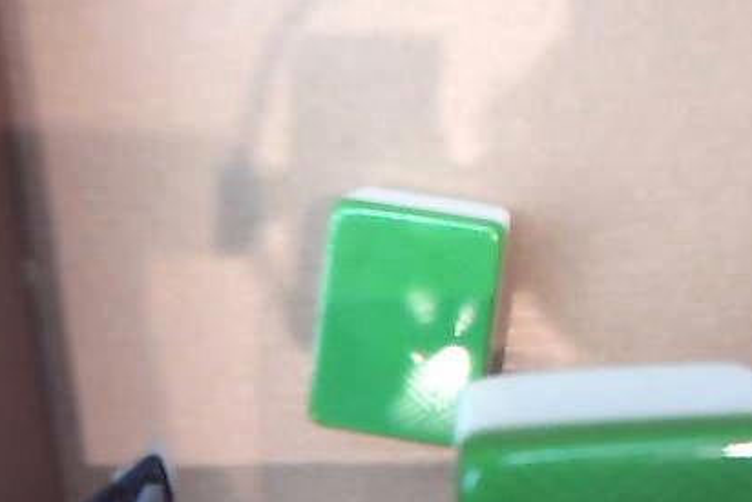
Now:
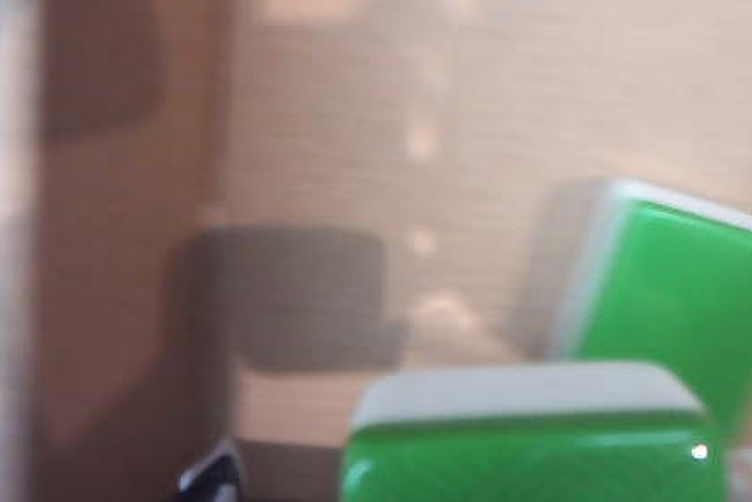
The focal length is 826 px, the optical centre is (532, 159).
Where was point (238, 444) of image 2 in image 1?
[104, 463]
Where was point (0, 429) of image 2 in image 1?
out of view
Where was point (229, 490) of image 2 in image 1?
on the gripper
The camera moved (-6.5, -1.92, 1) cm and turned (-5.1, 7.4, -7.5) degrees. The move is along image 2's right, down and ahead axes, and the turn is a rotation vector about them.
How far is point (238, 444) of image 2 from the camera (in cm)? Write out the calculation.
Match in image 1: (104, 463)
Lens distortion: small
Without the rotation = (104, 463) rotated by (5.1, -7.4, 7.5) degrees = (-62, 335)
Shift in x = -62 − 238 = -300 px
Pixels from centre = -62 − 532 = -594 px
Depth = (focal length × move right − pixels from centre × move ahead) ÷ shift = (826 × (-6.5) − (-594) × 1) ÷ (-300) = (-5369 − (-594)) ÷ (-300) = -4775 ÷ (-300) = 15.9 cm
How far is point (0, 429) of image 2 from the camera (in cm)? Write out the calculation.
Match in image 1: out of view, so can't triangulate
Depth by eye ≈ 10.2 cm
